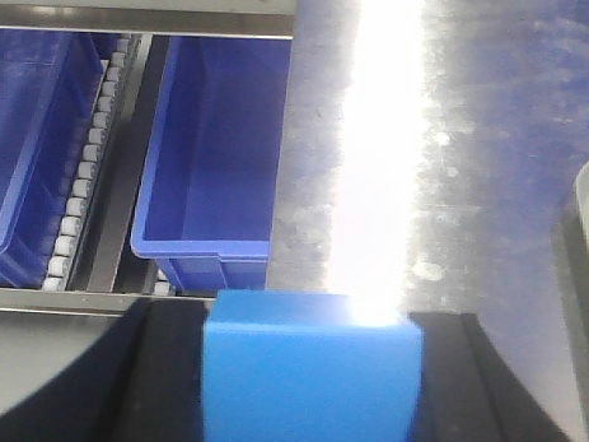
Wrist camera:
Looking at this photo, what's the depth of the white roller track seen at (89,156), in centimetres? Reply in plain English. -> The camera is separated from the white roller track seen at (89,156) by 107.8 cm.
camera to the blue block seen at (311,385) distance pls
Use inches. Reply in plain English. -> Looking through the camera, the blue block seen at (311,385) is about 3.7 in away.
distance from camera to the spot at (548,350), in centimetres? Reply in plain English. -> Along the camera's viewing axis, the spot at (548,350) is 27.1 cm out.
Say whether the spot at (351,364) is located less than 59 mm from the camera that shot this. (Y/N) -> N
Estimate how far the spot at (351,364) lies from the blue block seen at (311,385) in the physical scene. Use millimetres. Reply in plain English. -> Measured point to point, the blue block seen at (311,385) and the spot at (351,364) are 7 mm apart.
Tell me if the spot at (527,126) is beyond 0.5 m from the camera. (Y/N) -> N
